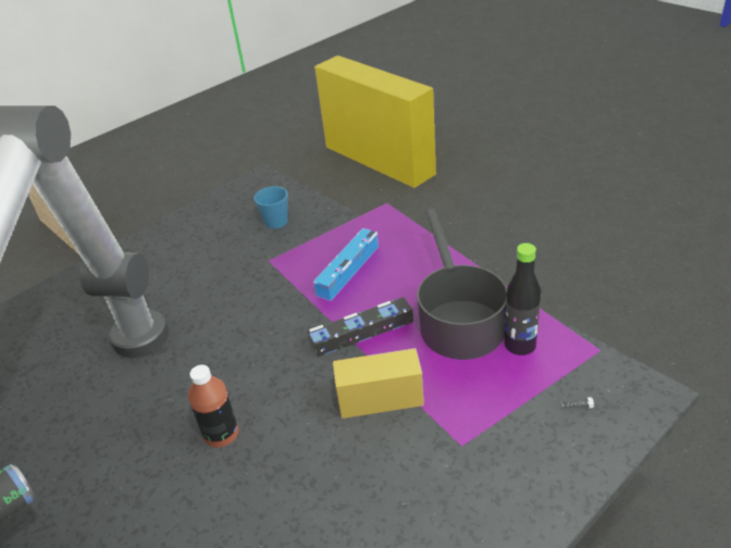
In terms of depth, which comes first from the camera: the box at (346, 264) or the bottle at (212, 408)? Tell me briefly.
The bottle, by the look of it.
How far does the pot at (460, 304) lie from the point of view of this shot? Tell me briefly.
I'd estimate 1.46 metres.
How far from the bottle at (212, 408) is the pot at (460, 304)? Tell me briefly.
Roughly 0.55 metres.
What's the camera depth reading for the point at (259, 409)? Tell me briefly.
Somewhere near 1.30 metres.
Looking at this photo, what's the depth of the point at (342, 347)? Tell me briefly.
Estimated at 1.40 metres.
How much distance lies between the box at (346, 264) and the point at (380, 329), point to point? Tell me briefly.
approx 0.19 metres
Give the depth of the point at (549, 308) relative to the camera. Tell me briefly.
It's roughly 2.30 metres from the lens.
